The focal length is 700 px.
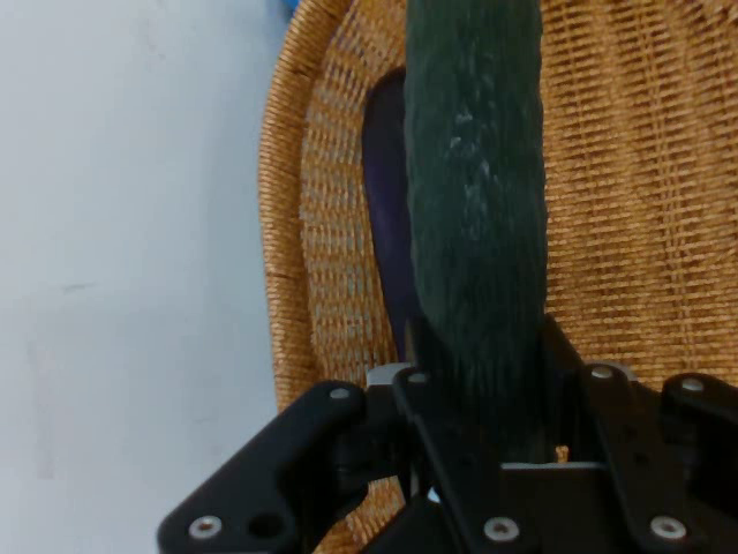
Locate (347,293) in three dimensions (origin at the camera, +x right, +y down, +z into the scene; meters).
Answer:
(-0.009, 0.007, 0.292)

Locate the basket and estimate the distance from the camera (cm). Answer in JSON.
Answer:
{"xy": [646, 209], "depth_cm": 29.5}

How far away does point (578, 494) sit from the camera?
0.111 meters

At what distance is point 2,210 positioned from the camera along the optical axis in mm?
356

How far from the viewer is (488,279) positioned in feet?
0.546

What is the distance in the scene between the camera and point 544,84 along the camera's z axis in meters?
0.317

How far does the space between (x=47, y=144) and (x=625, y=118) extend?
285 mm

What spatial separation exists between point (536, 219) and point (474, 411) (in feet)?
0.161

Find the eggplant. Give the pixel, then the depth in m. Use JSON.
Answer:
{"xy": [388, 230], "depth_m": 0.283}

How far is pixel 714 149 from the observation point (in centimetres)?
28.3

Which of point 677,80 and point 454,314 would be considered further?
point 677,80

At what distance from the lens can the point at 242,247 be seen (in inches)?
15.08

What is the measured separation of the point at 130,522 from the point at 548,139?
0.271 m

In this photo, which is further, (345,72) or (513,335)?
(345,72)

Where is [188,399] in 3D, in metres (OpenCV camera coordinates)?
(-0.094, 0.064, 0.364)

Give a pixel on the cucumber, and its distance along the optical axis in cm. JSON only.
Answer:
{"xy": [476, 196], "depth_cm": 16.5}

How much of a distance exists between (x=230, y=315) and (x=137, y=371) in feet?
0.177

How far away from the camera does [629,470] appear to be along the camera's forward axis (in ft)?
0.356

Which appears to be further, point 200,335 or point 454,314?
point 200,335

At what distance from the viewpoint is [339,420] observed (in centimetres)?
13.6
